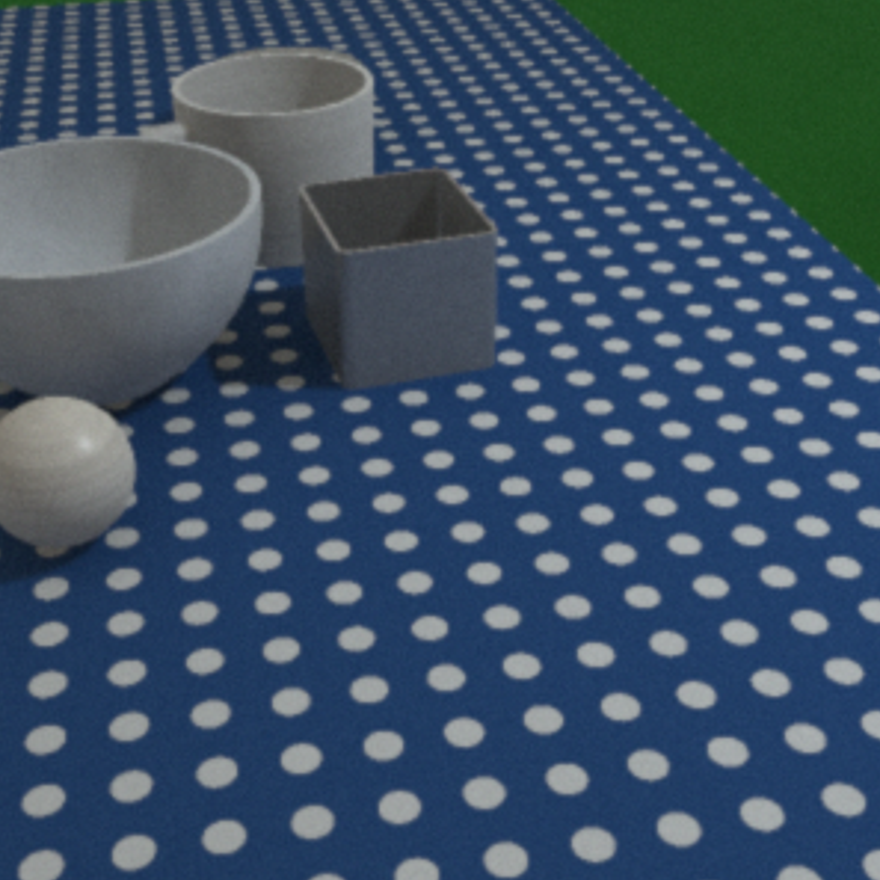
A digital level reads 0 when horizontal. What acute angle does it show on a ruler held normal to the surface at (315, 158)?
2 deg.
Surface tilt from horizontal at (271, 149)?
89 deg.
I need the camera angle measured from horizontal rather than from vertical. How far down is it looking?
32 deg.
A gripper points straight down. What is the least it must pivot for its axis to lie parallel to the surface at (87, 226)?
25 deg.
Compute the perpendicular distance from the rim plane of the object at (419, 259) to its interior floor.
5 cm.
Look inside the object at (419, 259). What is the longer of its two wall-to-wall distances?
6 cm.
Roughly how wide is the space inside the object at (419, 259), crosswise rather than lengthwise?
5 cm.
